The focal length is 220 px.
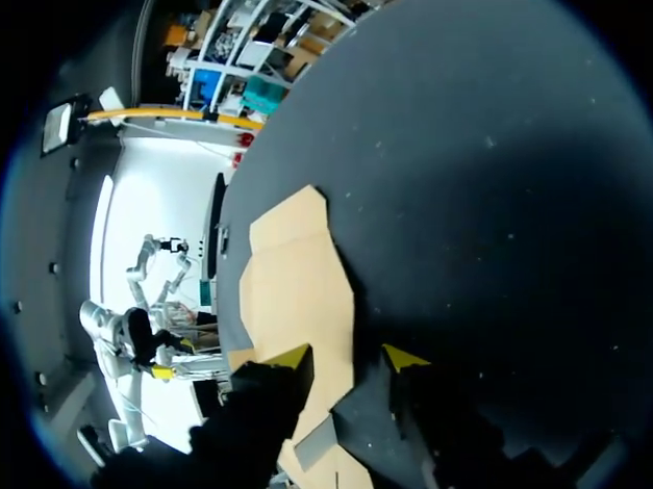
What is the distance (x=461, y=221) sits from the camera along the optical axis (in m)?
0.080

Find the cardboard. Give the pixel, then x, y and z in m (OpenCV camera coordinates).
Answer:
(298, 288), at (-0.025, 0.038, 0.185)

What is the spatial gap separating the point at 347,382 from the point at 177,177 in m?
3.643

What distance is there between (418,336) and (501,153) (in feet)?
0.305

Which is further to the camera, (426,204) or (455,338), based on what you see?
(426,204)

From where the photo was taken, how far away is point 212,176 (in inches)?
119.18

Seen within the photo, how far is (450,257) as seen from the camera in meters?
0.083

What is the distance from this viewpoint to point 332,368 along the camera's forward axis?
13.3cm

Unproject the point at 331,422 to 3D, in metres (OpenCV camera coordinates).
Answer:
(0.001, 0.142, 0.131)

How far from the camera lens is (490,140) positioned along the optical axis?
0.068m

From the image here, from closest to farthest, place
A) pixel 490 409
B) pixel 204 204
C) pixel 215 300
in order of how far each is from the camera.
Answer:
pixel 490 409
pixel 215 300
pixel 204 204

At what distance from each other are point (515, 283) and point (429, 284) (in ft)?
0.132

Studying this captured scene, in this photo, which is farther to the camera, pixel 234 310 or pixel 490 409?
pixel 234 310

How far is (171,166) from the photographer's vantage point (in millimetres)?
2615

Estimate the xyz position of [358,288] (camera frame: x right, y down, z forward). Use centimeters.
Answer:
(1.9, 2.7, 12.8)

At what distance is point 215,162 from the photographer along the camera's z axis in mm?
3057

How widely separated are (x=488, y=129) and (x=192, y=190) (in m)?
3.565

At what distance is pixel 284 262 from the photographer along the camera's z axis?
0.211 metres
